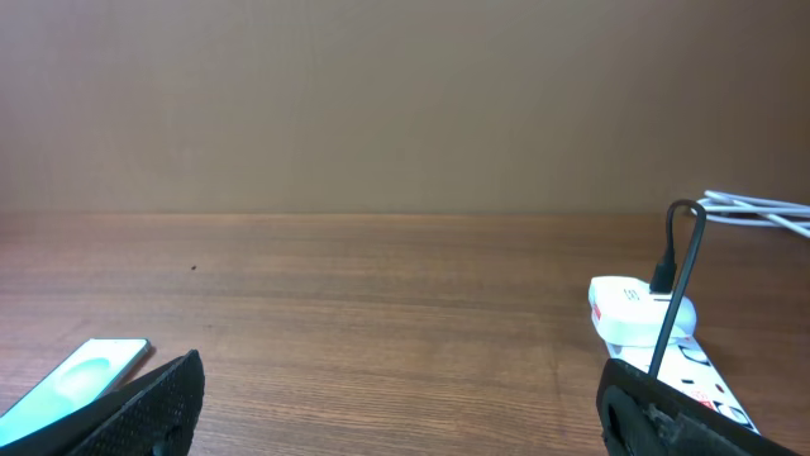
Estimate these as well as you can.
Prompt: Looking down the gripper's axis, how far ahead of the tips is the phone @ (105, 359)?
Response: 214 millimetres

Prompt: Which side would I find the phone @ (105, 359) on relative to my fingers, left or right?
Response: left

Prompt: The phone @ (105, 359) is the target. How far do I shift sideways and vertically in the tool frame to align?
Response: 271 millimetres to the left / 193 millimetres down

